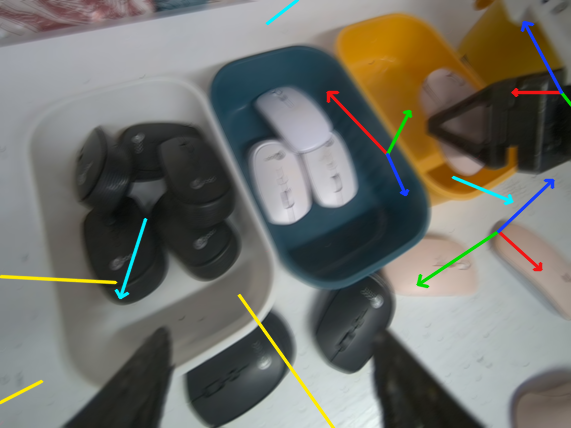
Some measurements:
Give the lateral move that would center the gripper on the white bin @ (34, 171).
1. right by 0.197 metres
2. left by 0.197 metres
2.
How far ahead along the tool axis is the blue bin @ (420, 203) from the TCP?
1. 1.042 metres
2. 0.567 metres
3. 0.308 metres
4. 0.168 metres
4.
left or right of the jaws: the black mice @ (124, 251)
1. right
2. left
2.
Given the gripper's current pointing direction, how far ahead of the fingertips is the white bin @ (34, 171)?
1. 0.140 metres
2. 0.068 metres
1.
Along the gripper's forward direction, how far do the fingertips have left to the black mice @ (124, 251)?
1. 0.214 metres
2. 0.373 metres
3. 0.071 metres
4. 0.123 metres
4.
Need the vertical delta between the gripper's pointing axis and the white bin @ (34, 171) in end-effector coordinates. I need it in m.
Up by 0.001 metres
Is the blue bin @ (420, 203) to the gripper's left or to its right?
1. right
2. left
1.
